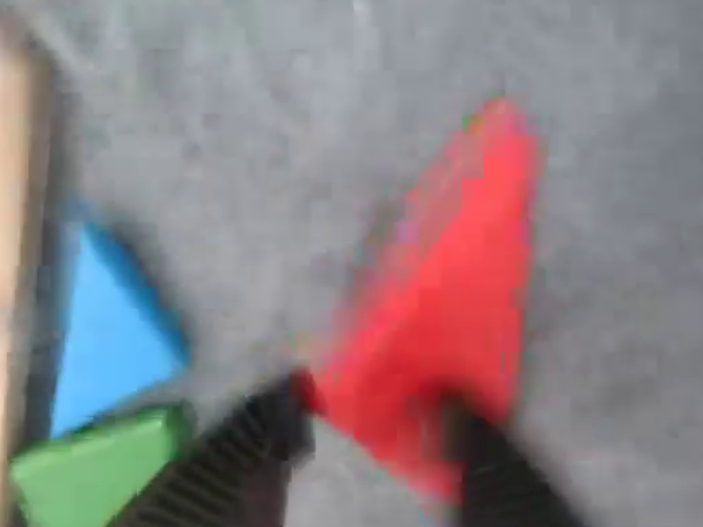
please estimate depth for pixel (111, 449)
124 millimetres
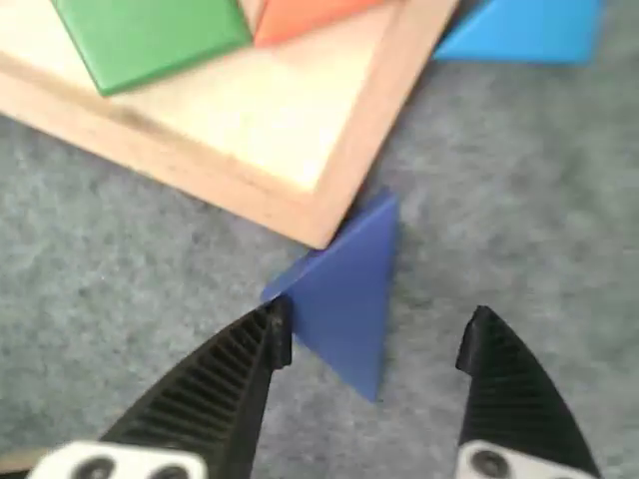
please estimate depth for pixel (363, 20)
96 millimetres
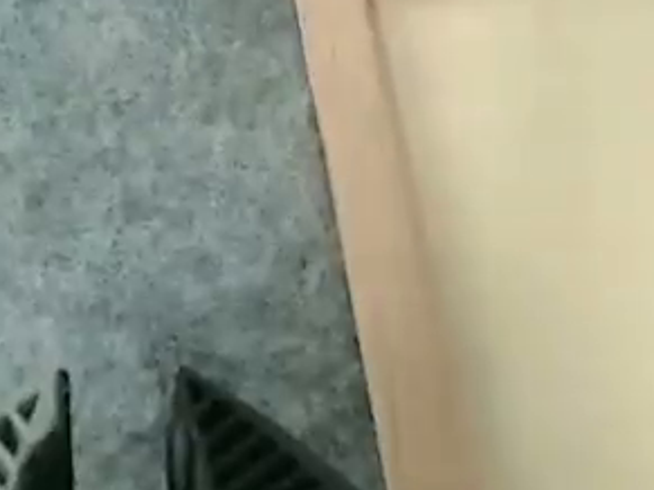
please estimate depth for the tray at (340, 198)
149 millimetres
